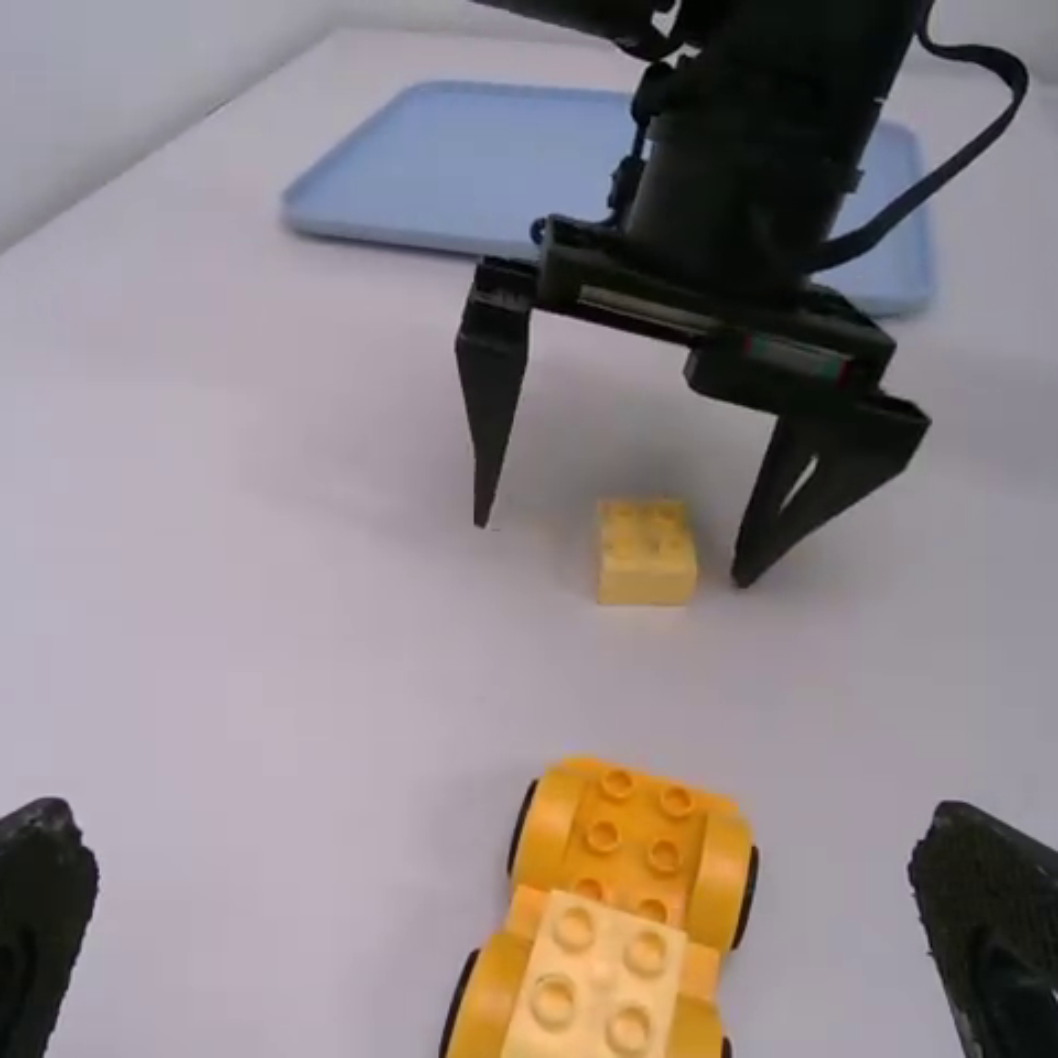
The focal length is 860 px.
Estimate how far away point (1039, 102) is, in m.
0.689
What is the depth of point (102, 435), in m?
0.374
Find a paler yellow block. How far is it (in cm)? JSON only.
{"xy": [594, 981], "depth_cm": 18.0}
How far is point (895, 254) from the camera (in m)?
0.484
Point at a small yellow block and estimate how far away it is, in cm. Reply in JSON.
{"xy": [644, 552], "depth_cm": 29.9}
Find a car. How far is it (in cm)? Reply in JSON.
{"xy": [649, 838], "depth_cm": 22.3}
